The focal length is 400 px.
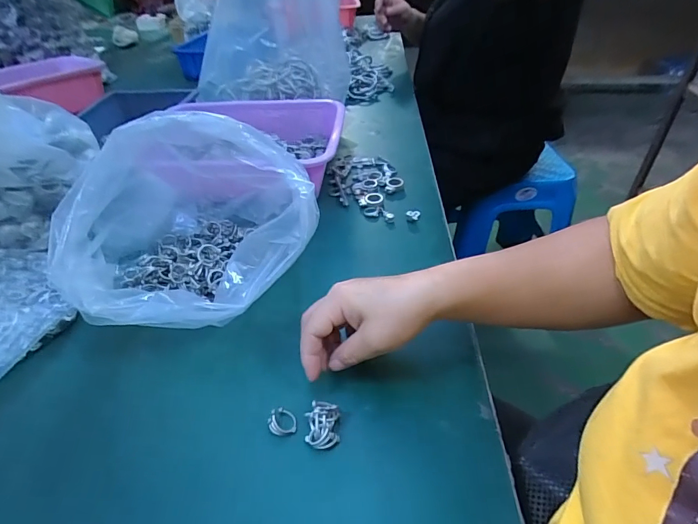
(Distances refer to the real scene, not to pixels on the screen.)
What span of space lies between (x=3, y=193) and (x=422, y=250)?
456 millimetres

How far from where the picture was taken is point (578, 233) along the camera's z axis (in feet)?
1.077

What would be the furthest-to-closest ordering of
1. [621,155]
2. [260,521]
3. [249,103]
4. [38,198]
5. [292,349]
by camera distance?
[621,155] > [249,103] > [38,198] > [292,349] > [260,521]

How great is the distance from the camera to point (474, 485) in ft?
0.969

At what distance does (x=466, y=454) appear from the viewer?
1.014 feet

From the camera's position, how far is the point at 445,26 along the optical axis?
2.797 ft

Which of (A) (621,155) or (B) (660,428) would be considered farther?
(A) (621,155)

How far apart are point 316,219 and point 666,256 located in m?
0.264

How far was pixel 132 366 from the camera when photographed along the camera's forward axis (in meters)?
0.384

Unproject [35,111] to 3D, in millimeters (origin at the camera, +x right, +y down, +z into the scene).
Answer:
(-367, -177, 473)

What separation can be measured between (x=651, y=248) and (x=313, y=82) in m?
0.679

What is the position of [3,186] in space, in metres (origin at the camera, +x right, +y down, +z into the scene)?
(-0.352, -0.077, 0.411)

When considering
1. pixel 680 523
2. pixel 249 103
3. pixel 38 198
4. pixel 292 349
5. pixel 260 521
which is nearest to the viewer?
pixel 680 523

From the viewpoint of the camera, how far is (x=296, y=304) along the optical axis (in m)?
0.430

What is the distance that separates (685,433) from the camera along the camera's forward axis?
167mm

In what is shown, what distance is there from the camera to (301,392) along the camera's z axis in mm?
348

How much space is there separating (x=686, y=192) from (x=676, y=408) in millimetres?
124

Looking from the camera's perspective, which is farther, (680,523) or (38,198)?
(38,198)

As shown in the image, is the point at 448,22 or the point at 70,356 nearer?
the point at 70,356

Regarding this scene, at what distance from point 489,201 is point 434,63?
0.380 metres

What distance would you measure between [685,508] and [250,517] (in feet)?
0.835

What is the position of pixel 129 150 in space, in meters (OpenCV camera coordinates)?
(-0.179, -0.091, 0.329)

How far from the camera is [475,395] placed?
1.124 feet
